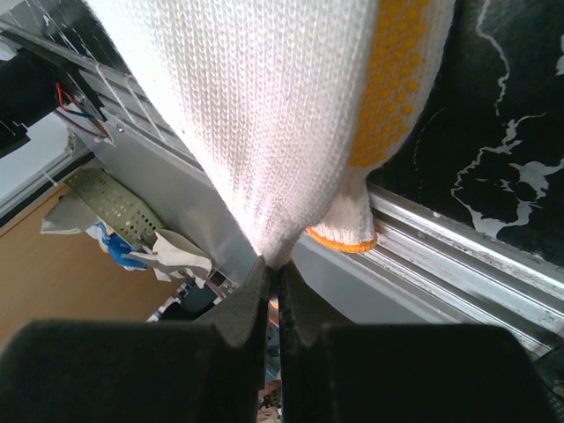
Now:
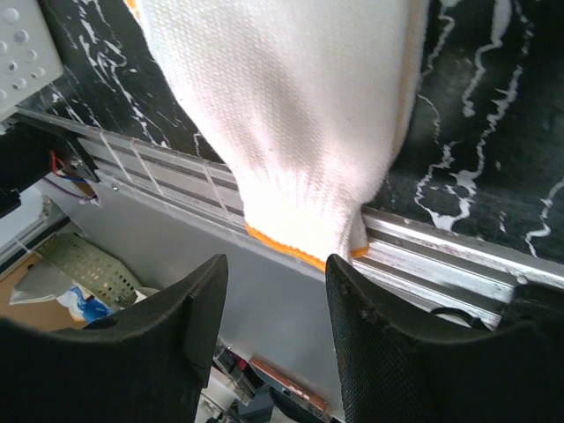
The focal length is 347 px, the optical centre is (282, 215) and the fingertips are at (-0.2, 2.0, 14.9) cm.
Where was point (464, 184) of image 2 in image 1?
[531, 181]
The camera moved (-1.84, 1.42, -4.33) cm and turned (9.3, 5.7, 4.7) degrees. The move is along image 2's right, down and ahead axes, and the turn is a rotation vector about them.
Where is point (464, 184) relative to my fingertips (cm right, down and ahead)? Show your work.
Match in image 1: (531, 181)
Lens distortion: small
Corrected for the turn = (531, 181) rotated by (-9.3, -5.7, -4.7) degrees = (480, 220)
Disparity in y = 220 - 184 = 36 px
Pixels from centre = 220 - 215 = 5 px
Depth = (focal length * move down - pixels from centre * move ahead) / disparity = (347 * 1.42 - 5 * (-4.33)) / 36 = (492.74 - (-21.65)) / 36 = 514.39 / 36 = 14.3 cm
Right of the camera = (x - centre x) * depth / focal length = (464 - 282) * 14.3 / 347 = 7.5 cm
Down from the camera = (y - centre y) * depth / focal length = (184 - 215) * 14.3 / 347 = -1.3 cm
Offset = (right, down, depth) - fingertips = (7.5, -1.3, 14.3) - (-0.2, 2.0, 14.9) = (7.7, -3.3, -0.6) cm
Between the fingers? no
